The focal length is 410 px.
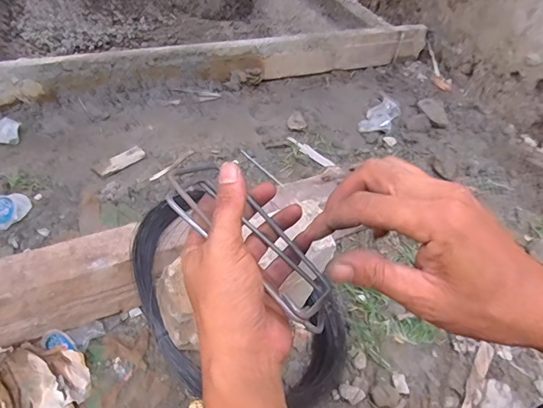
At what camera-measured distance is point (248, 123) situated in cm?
125.6

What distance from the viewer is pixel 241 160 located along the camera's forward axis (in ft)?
3.704

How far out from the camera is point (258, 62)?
139.6cm

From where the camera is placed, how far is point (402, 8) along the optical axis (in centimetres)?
175.7

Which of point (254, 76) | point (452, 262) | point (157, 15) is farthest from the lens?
point (157, 15)

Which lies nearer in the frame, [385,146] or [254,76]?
[385,146]

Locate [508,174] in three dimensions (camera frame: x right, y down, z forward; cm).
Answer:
(69.4, -8.7, 126.2)

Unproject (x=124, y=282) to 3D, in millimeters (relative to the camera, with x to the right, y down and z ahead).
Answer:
(-246, 131, 668)

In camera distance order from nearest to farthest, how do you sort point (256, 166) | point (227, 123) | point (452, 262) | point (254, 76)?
point (452, 262) → point (256, 166) → point (227, 123) → point (254, 76)

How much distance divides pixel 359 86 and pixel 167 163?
2.683 ft

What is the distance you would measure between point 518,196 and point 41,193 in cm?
123.6

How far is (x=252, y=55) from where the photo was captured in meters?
1.376

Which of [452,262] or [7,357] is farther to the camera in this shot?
[7,357]

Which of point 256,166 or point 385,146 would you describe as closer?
point 256,166

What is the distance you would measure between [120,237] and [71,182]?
0.387m

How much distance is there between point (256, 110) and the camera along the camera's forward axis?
132.3 cm

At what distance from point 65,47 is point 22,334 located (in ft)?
4.883

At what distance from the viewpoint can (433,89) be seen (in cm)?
157.9

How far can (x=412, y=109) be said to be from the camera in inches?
56.76

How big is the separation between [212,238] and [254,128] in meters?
1.018

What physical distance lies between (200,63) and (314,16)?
3.303ft

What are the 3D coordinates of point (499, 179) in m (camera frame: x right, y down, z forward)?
(0.647, -0.071, 1.224)

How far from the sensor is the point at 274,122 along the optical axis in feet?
4.243
